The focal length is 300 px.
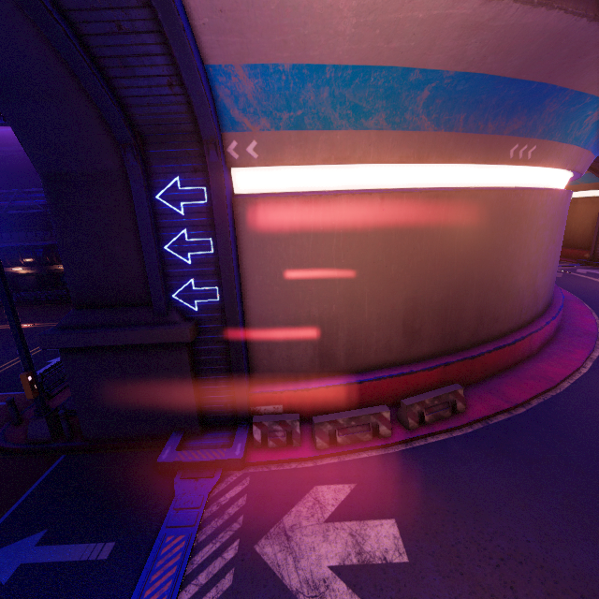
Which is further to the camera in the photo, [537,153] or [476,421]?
[537,153]

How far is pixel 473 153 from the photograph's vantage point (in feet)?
32.0

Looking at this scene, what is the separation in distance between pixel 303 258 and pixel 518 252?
9731 mm

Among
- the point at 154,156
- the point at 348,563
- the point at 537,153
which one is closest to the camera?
the point at 348,563

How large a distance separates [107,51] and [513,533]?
13416 mm

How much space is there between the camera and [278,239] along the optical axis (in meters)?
9.40

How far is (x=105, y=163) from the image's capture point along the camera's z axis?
8047 millimetres

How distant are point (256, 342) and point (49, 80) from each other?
839 centimetres

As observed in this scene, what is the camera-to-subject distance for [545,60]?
7.67 m

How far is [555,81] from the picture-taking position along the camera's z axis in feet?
28.0

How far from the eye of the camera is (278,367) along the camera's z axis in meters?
10.6

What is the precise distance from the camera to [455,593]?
5.73m

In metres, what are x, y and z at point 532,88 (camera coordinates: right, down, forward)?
(6.66, -6.04, 8.57)

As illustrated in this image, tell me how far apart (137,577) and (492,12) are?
13.8 m

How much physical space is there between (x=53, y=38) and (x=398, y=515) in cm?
1228

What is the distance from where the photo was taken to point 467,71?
7.58 metres

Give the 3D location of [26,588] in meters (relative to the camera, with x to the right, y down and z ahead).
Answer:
(-5.59, 5.92, 6.14)

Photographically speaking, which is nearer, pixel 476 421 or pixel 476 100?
pixel 476 100

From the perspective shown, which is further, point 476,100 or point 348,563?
point 476,100

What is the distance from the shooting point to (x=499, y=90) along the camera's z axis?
8.35 metres

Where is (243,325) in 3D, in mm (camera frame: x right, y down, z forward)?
(-1823, 843, 9805)

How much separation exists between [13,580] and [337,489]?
726 centimetres

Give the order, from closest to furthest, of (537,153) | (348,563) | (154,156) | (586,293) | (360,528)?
(348,563) < (360,528) < (154,156) < (537,153) < (586,293)
